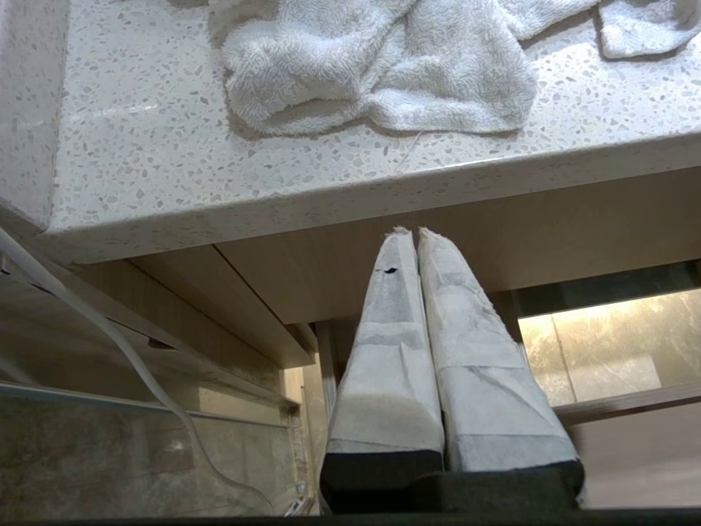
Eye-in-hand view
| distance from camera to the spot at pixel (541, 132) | 22.7 centimeters |
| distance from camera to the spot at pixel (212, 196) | 22.4 centimeters |
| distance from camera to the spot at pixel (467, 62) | 22.4 centimeters |
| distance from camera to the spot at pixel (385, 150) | 22.7 centimeters |
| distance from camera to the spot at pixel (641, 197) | 34.7 centimeters |
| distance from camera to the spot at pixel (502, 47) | 21.8 centimeters |
